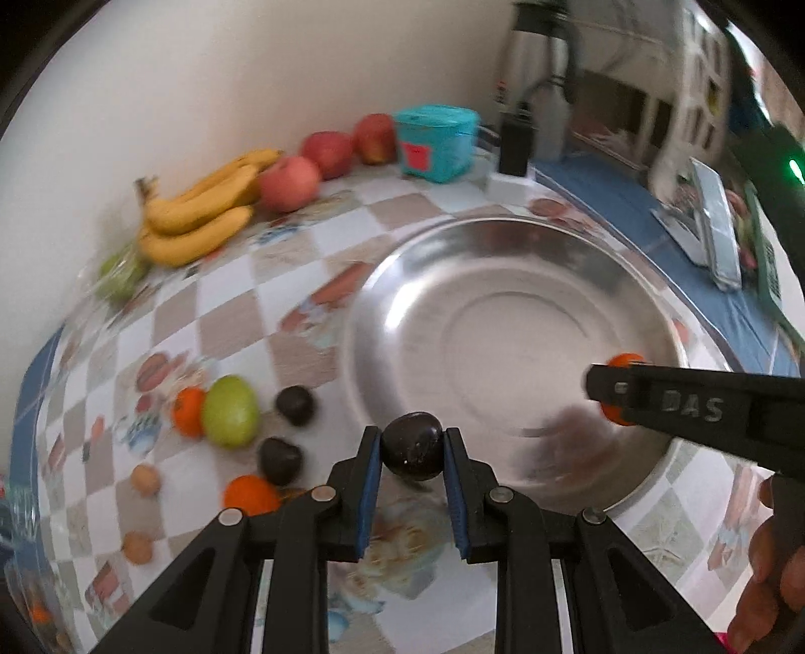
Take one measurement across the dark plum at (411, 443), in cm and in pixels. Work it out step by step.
True span ≈ 2.7 cm
Opposite edges: (411, 481), (412, 412)
Span in pixels = sqrt((412 - 411)^2 + (481 - 412)^2) = 69 px
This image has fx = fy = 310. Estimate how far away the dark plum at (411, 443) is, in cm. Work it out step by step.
Distance from the camera = focal length * true span / span in pixels = 310 * 2.7 / 69 = 12.1 cm
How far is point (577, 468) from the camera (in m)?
0.156
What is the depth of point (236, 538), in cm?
5.8
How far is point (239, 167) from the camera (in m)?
0.295
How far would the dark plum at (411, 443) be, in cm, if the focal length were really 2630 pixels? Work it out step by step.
Distance from the camera = focal length * true span / span in pixels = 2630 * 2.7 / 69 = 102.9 cm
